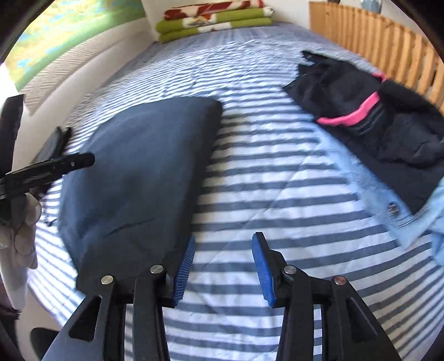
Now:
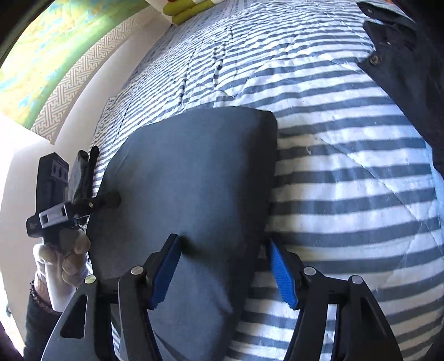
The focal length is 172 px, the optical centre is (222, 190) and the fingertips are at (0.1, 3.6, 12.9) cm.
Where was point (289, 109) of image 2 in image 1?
[231, 107]
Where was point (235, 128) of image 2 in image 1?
[195, 109]
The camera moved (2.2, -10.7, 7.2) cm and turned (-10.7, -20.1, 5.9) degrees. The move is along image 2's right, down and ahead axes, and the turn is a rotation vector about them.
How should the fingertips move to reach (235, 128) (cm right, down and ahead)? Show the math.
In image 1: (195, 109)
Lens distortion: too large to triangulate
Depth ~ 10.9 cm
Right of the camera ~ 0.9 cm
Down from the camera ~ -4.1 cm
Offset = (right, down, depth) - fingertips = (0.9, -4.1, 10.9) - (0.1, 3.6, 12.9) = (0.8, -7.7, -2.0) cm
If I closed now, would that point be between the fingertips? no
